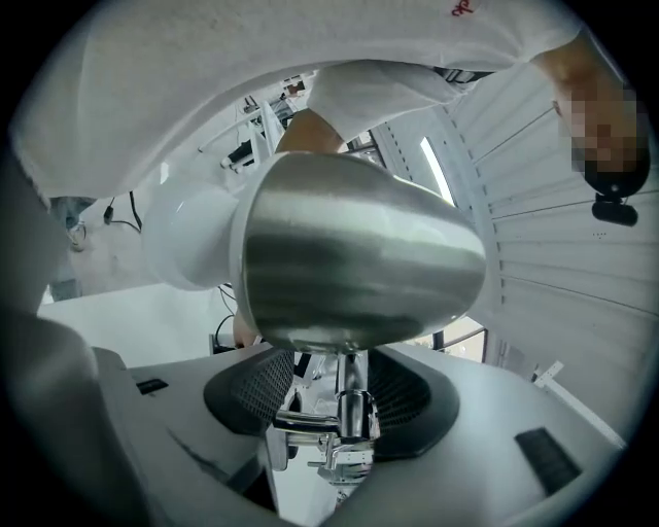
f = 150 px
| estimated depth of pixel column 434, row 141 | 180 cm. |
| measured depth of pixel column 450, row 168 | 174 cm. |
| pixel column 452, row 344 distance from pixel column 254, row 130 | 563 cm. |
| pixel column 450, row 168 ↔ pixel column 420, row 341 distance | 384 cm. |
| pixel column 420, row 341 z-depth | 341 cm. |
